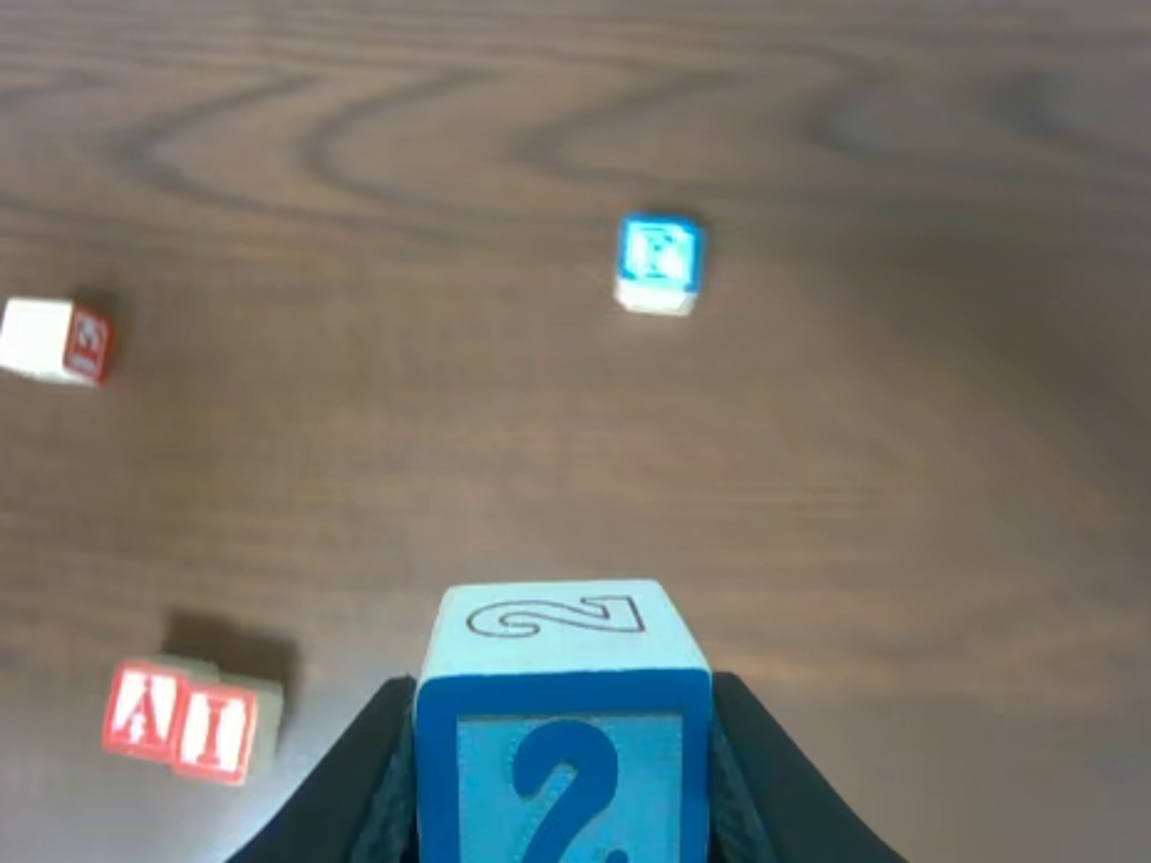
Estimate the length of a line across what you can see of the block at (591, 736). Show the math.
Real size ~ 2.8 cm
Edges: (415, 736), (708, 736)
Size in pixels = 708 - 415 = 293 px
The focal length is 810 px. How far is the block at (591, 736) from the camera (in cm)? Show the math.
Depth = focal length * real size / size in pixels = 810 * 2.8 / 293 = 7.7 cm
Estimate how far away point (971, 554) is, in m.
0.344
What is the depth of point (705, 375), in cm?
36.2
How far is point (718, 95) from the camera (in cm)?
38.5
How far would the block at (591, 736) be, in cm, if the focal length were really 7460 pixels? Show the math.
Depth = focal length * real size / size in pixels = 7460 * 2.8 / 293 = 71.3 cm
